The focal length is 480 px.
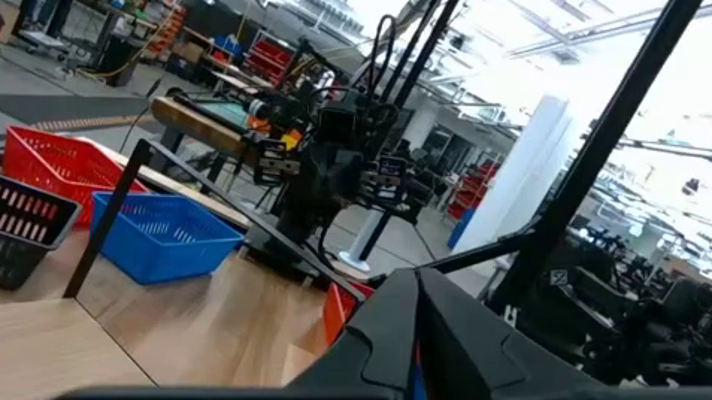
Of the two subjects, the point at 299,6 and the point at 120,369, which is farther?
the point at 299,6

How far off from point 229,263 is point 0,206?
0.282 meters

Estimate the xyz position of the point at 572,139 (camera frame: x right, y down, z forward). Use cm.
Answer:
(192.1, -53.6, 420.0)

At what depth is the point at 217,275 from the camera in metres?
0.642

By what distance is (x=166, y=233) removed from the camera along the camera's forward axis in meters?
0.660

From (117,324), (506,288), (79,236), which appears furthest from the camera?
(506,288)

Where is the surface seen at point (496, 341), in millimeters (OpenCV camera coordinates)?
(20, 21, 69)

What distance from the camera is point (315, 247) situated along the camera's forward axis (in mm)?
814

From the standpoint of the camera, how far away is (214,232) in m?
0.653

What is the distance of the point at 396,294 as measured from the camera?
88mm

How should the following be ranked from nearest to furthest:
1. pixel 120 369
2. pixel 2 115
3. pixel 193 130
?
pixel 120 369 < pixel 193 130 < pixel 2 115

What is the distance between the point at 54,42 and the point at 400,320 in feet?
20.200

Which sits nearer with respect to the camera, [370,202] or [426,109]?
[370,202]

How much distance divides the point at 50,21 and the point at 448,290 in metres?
6.199

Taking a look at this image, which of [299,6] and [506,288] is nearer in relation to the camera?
[506,288]

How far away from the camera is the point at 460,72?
4850 mm

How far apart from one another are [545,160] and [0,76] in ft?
14.989

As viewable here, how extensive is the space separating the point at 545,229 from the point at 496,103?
4.282m

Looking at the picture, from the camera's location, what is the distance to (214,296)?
1.923ft

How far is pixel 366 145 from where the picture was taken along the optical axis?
64.6 cm

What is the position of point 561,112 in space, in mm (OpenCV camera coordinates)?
(1832, -776, 4217)

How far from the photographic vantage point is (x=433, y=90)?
4.933 metres

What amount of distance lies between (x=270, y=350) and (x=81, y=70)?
5726mm
